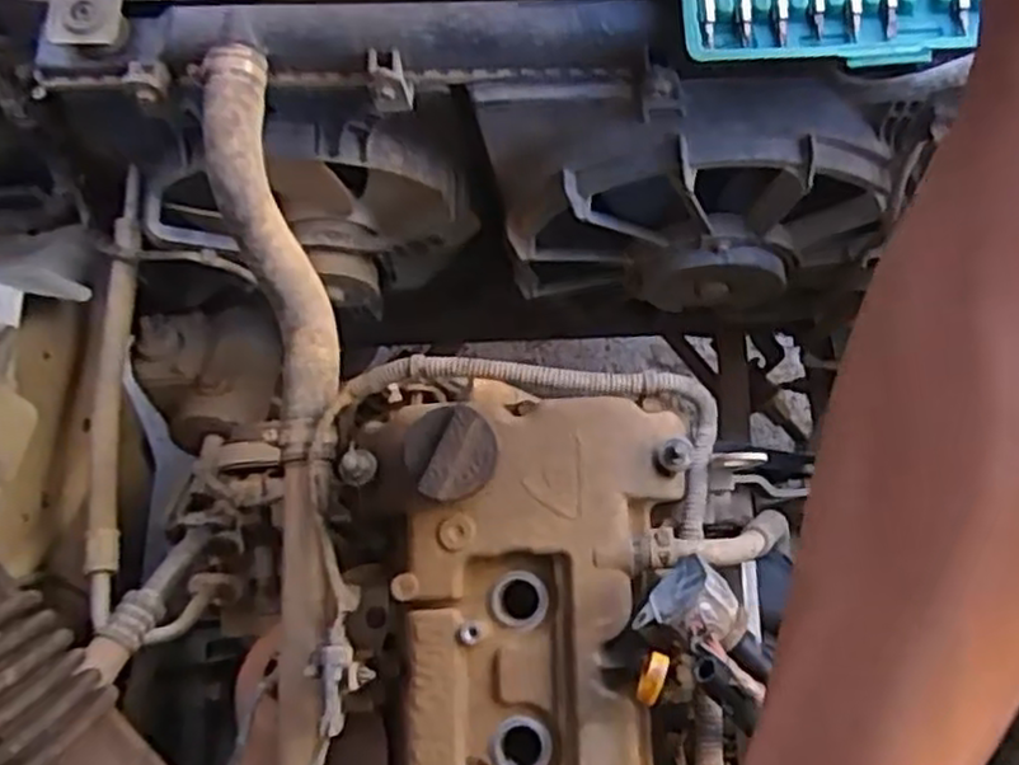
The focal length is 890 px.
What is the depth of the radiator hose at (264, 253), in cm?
57.0
